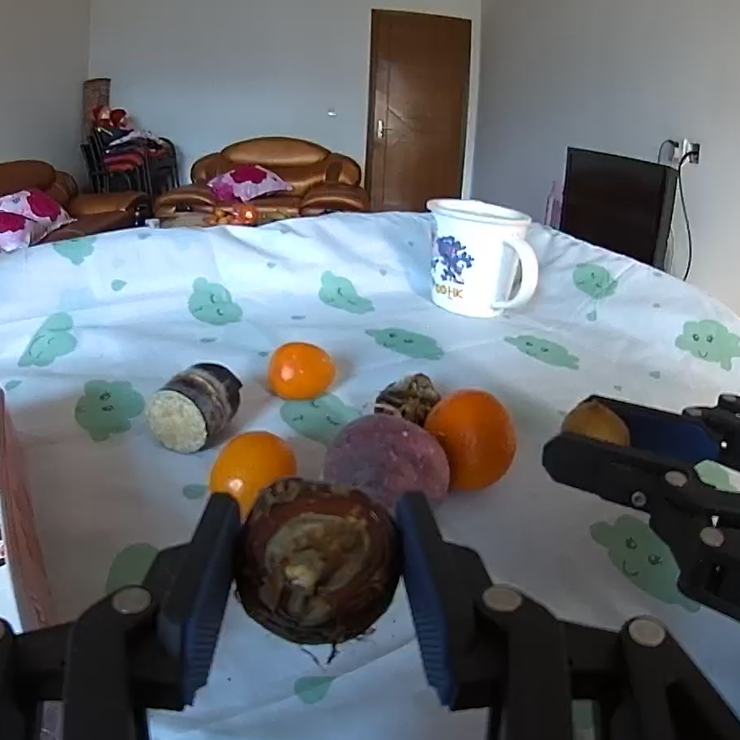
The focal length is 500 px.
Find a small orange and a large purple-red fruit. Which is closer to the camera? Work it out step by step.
Small orange: pixel (473, 428), depth ~ 21.3 cm
Large purple-red fruit: pixel (387, 457), depth ~ 18.4 cm
Depths: 18.4 < 21.3
Closer: large purple-red fruit
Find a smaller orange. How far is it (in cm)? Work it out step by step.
Location: (301, 370)
Edge pixels: (268, 371), (335, 371)
Span in the image = 335 - 268 = 67 px
Real span ~ 4.0 cm
Distance from the camera = focal length * real span / span in the image = 500 * 4.0 / 67 = 29.9 cm
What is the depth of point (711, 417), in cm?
14.1
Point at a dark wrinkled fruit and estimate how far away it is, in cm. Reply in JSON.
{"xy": [315, 571], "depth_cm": 9.6}
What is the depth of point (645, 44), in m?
1.26
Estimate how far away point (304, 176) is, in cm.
359.0
